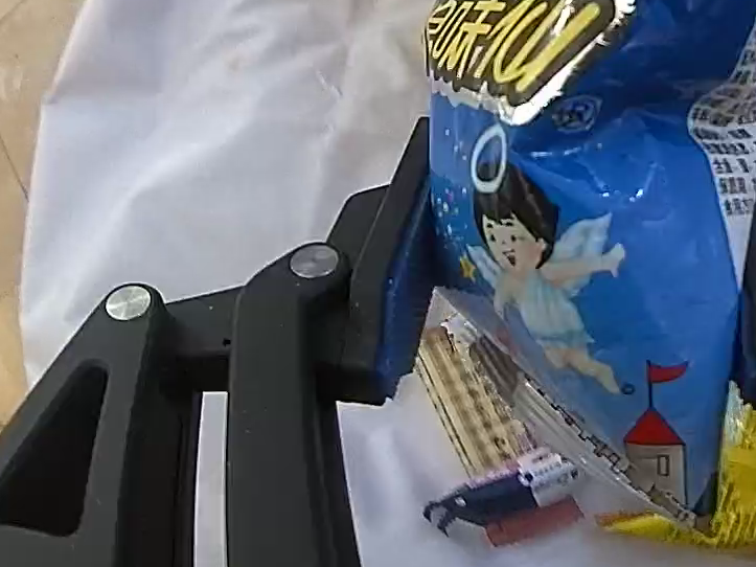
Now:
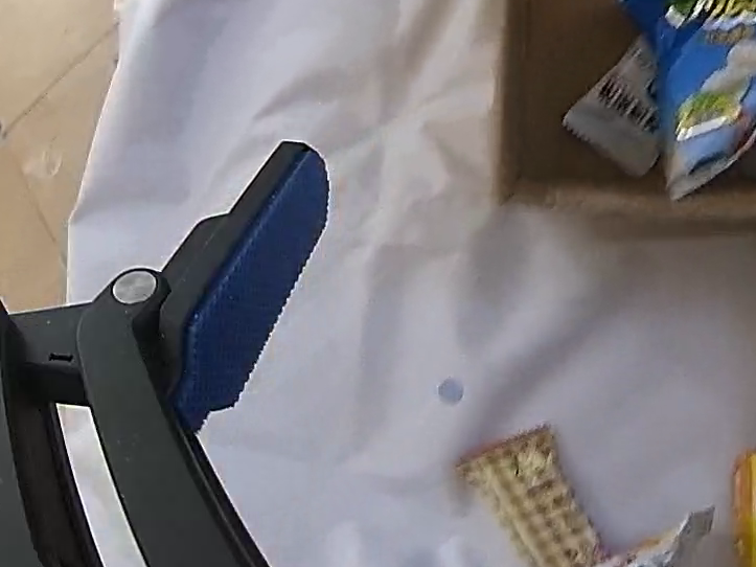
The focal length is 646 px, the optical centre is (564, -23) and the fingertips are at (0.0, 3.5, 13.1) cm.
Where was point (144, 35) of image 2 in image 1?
out of view
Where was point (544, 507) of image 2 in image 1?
[475, 392]
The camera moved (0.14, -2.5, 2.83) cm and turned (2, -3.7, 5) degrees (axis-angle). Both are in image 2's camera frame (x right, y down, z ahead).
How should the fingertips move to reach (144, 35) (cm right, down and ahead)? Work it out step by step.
In image 1: out of view, so can't triangulate
Depth ≈ 27.7 cm
Right of the camera ≈ -21.3 cm
Down from the camera ≈ 2.9 cm
From the fingertips = (right, down, depth) − fingertips = (-21.3, 2.9, 27.7) − (0.0, 3.5, 13.1) = (-21.3, -0.6, 14.6) cm
Between the fingers? no
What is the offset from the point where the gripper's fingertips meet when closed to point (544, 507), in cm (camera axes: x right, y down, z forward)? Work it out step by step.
In image 1: (475, 392)
Lens distortion: too large to triangulate
Depth ≈ 17.6 cm
Right of the camera ≈ -0.7 cm
Down from the camera ≈ 19.3 cm
From the fingertips = (right, down, depth) − fingertips = (-0.7, 19.3, 17.6) − (0.0, 3.5, 13.1) = (-0.7, 15.8, 4.5) cm
Between the fingers? no
